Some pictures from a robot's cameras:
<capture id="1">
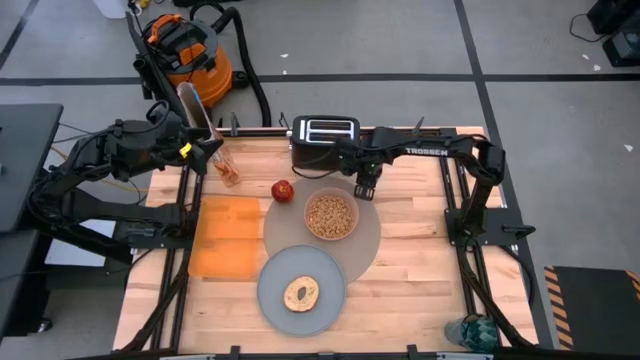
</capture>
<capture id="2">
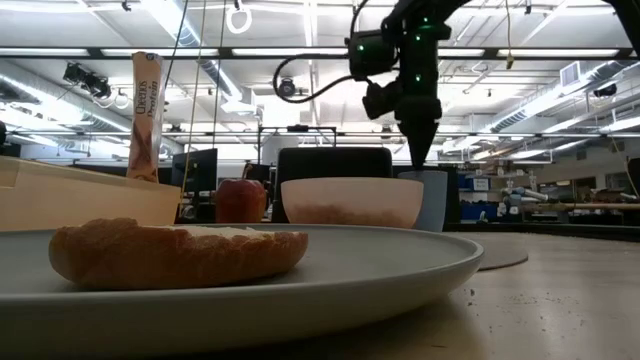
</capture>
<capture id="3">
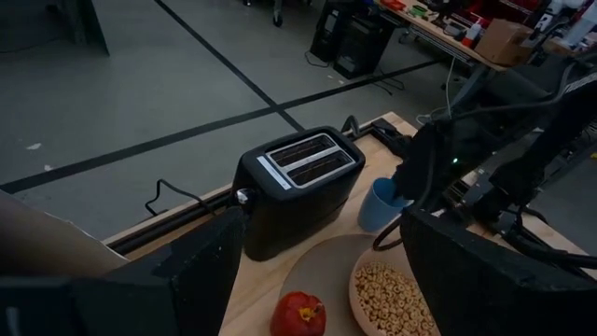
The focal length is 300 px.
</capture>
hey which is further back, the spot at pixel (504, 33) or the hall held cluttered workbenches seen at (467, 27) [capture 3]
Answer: The hall held cluttered workbenches seen at (467, 27).
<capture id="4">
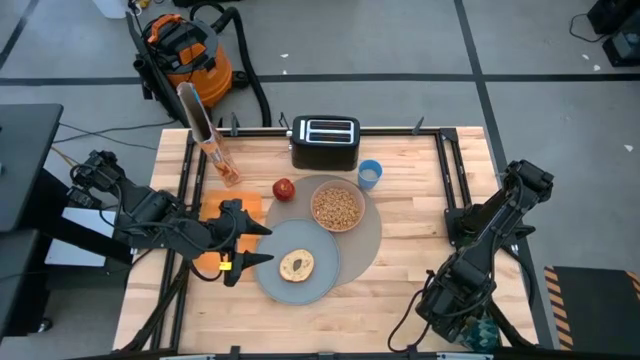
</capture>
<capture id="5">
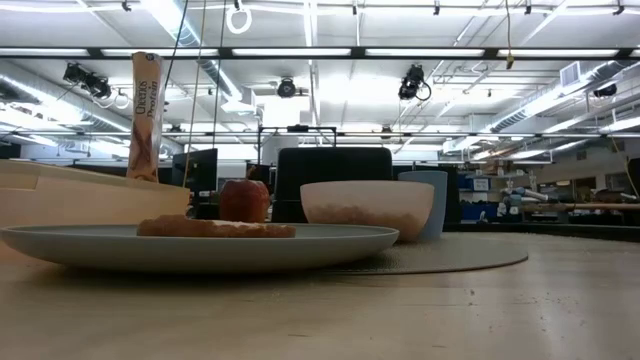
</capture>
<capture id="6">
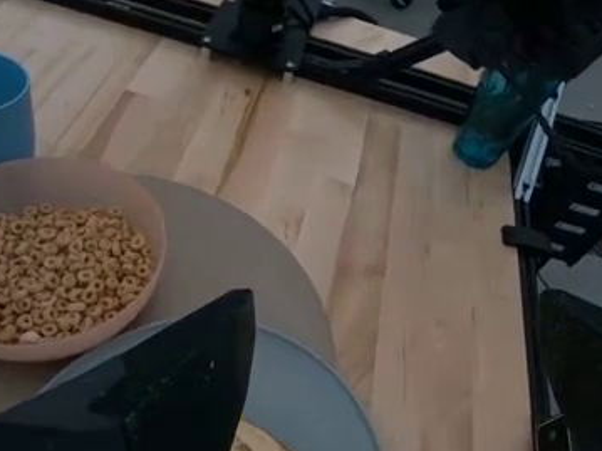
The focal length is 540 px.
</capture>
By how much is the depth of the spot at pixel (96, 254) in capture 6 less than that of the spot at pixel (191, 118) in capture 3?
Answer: 1.7 meters.
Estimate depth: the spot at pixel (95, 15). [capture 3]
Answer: 2.2 meters.
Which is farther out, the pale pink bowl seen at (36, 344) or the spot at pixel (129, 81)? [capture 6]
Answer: The spot at pixel (129, 81).
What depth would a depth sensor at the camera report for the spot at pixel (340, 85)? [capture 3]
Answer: 3.1 meters.
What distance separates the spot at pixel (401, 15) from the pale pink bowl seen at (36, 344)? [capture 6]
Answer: 2.6 meters.
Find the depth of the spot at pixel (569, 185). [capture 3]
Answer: 2.8 meters.
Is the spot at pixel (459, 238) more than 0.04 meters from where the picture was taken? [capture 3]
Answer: Yes.
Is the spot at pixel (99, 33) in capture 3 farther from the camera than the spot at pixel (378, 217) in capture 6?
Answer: Yes.
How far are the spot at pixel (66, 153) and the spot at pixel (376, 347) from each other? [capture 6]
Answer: 0.4 meters.
